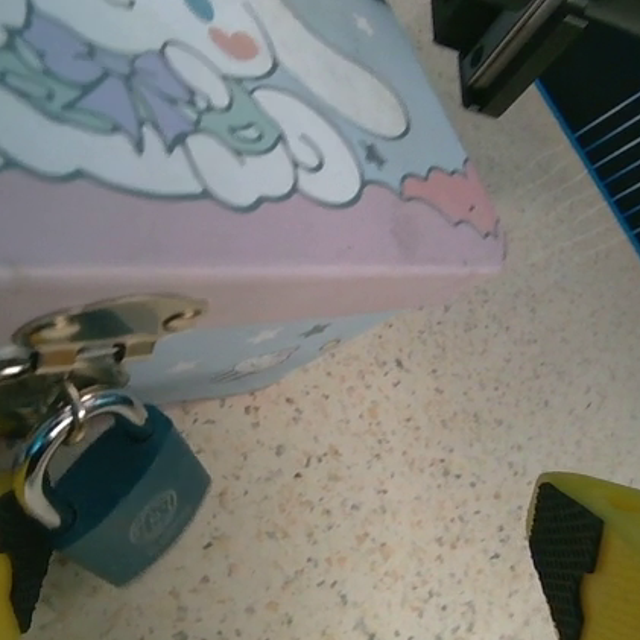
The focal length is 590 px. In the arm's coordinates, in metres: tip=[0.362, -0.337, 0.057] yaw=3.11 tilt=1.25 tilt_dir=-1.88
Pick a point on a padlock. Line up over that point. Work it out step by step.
Padlock: at (116, 497)
Where the gripper would land: (150, 555)
Error right in the picture ≈ -0.024 m
Error up in the picture ≈ -0.003 m
Picture right, in the arm's axes = (cos(yaw), sin(yaw)) = (cos(3.11), sin(3.11)) = (-1.000, 0.032)
Picture up, in the arm's axes = (-sin(yaw), cos(yaw)) = (-0.032, -1.000)
Move = error right * picture right + error up * picture up = -0.024 * (-1.000, 0.032) + (-0.003) * (-0.032, -1.000) = (0.024, 0.002) m
New position = tip + move = (0.362, -0.337) + (0.024, 0.002) = (0.386, -0.335) m
Length of the move = sqrt(0.024^2 + 0.002^2) = 0.024 m
Already lined up (within 0.02 m)? 0.024 >= 0.02, so no
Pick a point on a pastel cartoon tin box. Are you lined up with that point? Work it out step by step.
Pastel cartoon tin box: at (175, 239)
Where the gripper would land: (150, 555)
Error right in the picture ≈ -0.039 m, ignoring height (the point only appears right of the landing spot because of the viewpoint)
Error up in the picture ≈ 0.012 m
Picture right, in the arm's axes = (cos(yaw), sin(yaw)) = (cos(3.11), sin(3.11)) = (-1.000, 0.032)
Picture up, in the arm's axes = (-sin(yaw), cos(yaw)) = (-0.032, -1.000)
Move = error right * picture right + error up * picture up = -0.039 * (-1.000, 0.032) + 0.012 * (-0.032, -1.000) = (0.039, -0.013) m
New position = tip + move = (0.362, -0.337) + (0.039, -0.013) = (0.401, -0.350) m
Length of the move = sqrt(0.039^2 + (-0.013)^2) = 0.041 m
Lined up (within 0.02 m)? 0.041 >= 0.02, so no
